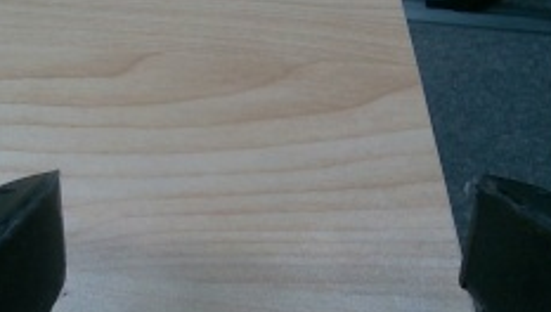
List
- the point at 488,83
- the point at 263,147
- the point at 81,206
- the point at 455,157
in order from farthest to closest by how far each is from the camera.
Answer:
the point at 488,83, the point at 455,157, the point at 263,147, the point at 81,206

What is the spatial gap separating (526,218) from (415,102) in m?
0.097

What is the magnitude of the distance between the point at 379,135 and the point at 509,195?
0.077 meters

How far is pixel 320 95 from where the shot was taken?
17.4 centimetres

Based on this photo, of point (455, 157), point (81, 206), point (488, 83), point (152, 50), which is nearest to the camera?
point (81, 206)

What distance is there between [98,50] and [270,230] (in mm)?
94

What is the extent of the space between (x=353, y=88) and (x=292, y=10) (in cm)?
4.7

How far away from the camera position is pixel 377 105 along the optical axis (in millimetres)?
173

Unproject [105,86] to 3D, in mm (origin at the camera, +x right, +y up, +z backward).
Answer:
(-57, 23, -167)

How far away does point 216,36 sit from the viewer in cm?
19.0

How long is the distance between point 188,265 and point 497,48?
120.0 cm

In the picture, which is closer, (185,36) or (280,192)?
(280,192)

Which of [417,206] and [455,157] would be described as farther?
[455,157]

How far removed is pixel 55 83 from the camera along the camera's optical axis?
0.544 feet

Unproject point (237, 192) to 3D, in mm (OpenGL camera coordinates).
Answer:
(-11, -10, -144)

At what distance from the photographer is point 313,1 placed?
8.26 inches

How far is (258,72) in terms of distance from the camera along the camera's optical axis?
17.9cm

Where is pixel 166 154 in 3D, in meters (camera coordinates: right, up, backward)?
(-0.033, 0.000, -0.150)

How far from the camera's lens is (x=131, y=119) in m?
0.159

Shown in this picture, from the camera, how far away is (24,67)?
170 millimetres

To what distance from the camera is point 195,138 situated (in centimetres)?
15.6

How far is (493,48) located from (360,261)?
1.172 metres

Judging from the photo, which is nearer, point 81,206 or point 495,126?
point 81,206
